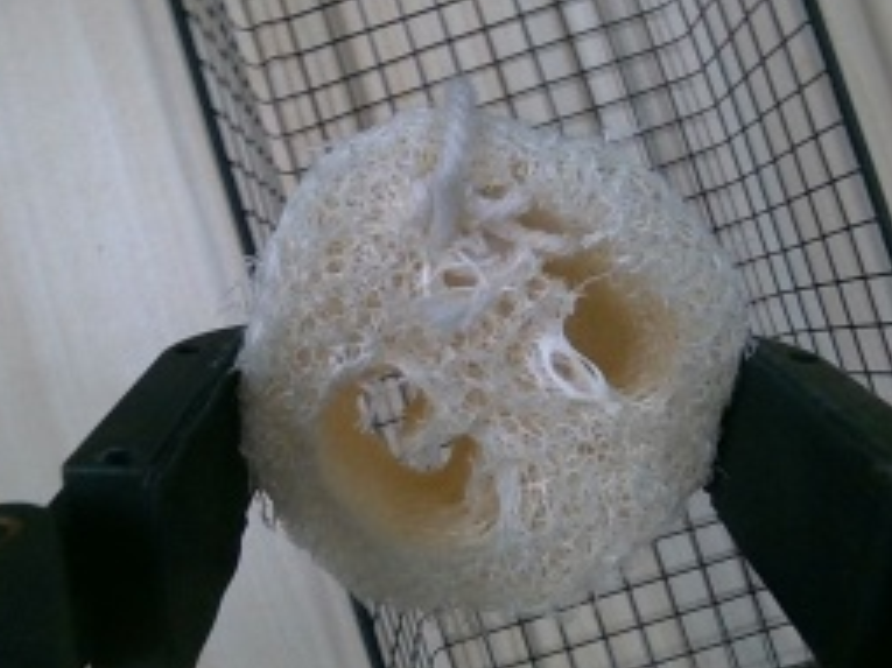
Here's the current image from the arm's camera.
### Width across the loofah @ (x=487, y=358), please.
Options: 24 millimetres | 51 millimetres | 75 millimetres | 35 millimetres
51 millimetres

